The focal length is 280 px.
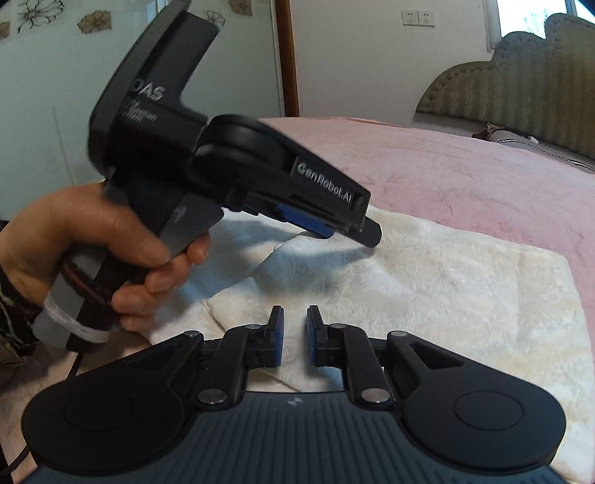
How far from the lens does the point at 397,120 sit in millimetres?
1350

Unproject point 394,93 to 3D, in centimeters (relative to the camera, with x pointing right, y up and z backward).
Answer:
(53.3, 87.3, -127.3)

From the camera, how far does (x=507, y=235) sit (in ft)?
0.76

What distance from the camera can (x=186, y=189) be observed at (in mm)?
127

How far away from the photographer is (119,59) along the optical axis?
2.165ft

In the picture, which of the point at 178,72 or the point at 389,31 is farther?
the point at 389,31

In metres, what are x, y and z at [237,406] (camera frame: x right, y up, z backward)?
(-0.013, -0.034, -0.055)

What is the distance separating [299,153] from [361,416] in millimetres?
94

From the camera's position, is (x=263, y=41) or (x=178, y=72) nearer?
(x=178, y=72)

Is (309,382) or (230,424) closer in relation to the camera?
(230,424)

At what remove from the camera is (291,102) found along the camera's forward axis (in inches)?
62.79

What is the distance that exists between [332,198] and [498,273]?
15.1 centimetres

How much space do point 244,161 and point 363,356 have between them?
0.08 meters

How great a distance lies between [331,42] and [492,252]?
163.8cm

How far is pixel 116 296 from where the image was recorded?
0.12 metres

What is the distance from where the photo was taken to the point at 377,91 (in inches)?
51.96

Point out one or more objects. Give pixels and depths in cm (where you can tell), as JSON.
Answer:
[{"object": "pale wall", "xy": [353, 56], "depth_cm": 126.5}, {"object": "window", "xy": [527, 18]}]

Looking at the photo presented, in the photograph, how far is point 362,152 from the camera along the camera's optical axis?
1.510 ft
